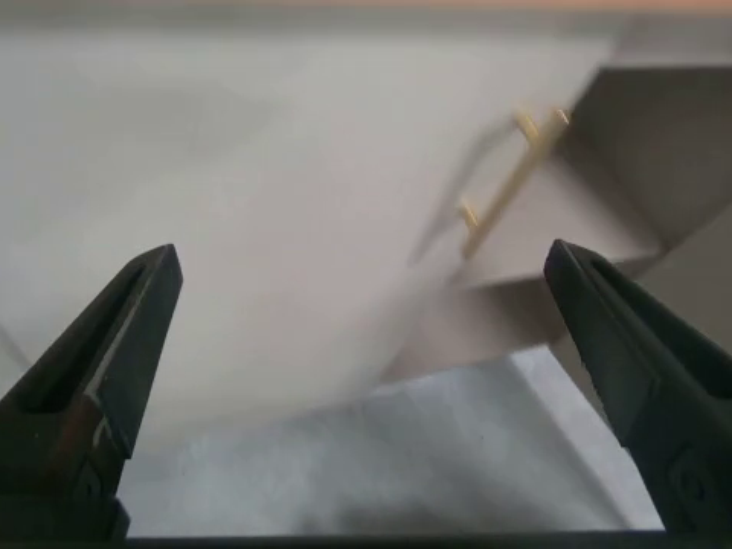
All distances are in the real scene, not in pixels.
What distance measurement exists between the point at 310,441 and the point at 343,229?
0.61m

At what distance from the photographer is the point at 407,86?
0.28 meters

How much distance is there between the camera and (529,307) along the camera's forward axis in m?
1.01

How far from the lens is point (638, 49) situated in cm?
31.5

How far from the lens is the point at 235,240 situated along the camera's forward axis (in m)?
0.34

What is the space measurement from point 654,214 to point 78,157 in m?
0.79

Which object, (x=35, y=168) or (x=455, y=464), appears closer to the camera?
(x=35, y=168)

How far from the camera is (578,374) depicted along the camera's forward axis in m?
0.97

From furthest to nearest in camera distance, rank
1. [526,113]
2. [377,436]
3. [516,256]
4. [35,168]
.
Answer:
[377,436]
[516,256]
[526,113]
[35,168]

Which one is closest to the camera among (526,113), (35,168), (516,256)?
(35,168)

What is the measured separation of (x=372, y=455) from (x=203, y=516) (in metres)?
0.31

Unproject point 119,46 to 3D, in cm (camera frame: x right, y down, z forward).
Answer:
(-10.4, -9.6, 20.2)

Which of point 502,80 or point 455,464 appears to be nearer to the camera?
point 502,80

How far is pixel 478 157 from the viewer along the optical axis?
1.162 ft

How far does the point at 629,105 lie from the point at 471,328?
0.44 metres

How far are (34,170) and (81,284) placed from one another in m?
0.10

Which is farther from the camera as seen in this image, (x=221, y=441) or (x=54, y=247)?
(x=221, y=441)

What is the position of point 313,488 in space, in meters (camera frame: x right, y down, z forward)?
(-0.090, 0.367, 0.837)

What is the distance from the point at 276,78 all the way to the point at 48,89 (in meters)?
0.10

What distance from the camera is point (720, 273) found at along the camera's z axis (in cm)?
69.4

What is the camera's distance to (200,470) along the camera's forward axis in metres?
0.80

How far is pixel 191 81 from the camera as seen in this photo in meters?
0.23

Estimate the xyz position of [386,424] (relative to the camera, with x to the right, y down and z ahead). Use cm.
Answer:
(3.8, 28.4, 93.6)
